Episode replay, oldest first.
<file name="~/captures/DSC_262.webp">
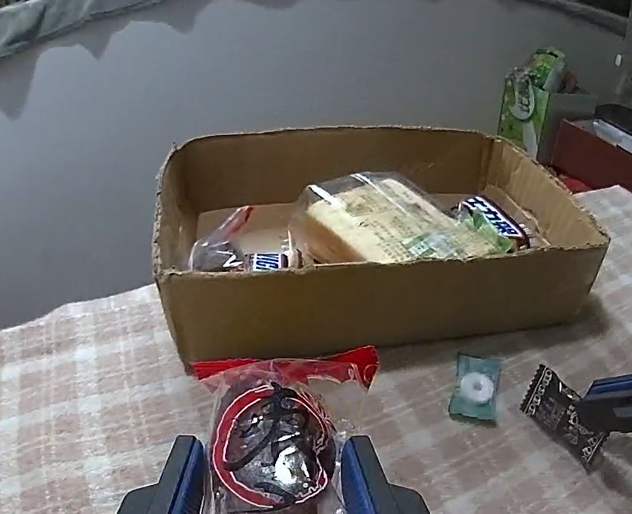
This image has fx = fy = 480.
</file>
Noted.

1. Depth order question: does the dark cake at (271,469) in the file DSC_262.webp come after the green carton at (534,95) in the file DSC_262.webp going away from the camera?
No
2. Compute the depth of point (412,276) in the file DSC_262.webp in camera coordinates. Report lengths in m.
0.220 metres
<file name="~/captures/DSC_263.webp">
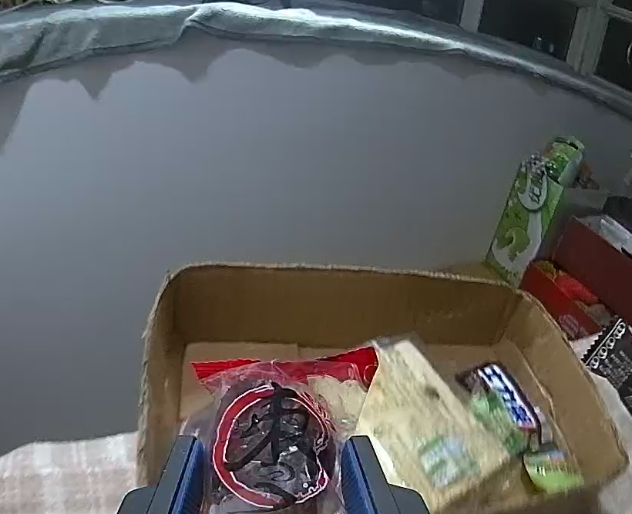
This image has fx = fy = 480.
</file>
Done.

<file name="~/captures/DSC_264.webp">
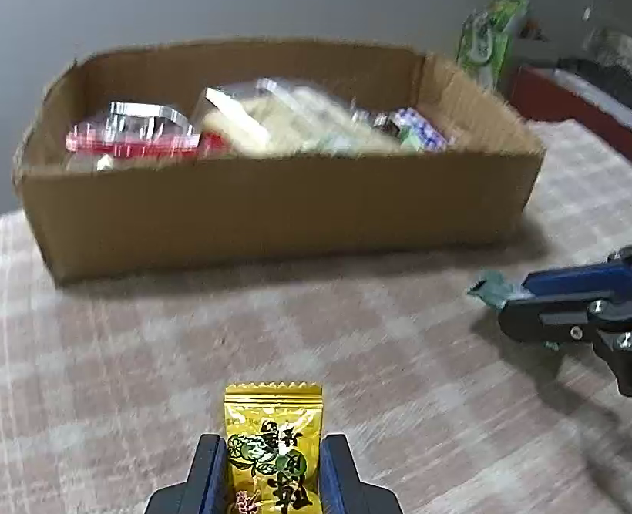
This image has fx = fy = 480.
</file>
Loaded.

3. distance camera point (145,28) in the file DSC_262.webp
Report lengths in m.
0.555 metres
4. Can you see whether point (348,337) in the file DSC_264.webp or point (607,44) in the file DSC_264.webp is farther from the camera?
Point (607,44) in the file DSC_264.webp
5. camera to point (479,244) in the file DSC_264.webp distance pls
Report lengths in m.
0.257 metres
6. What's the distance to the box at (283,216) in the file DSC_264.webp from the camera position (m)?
0.209 metres
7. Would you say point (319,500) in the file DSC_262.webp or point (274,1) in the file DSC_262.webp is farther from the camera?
Point (274,1) in the file DSC_262.webp
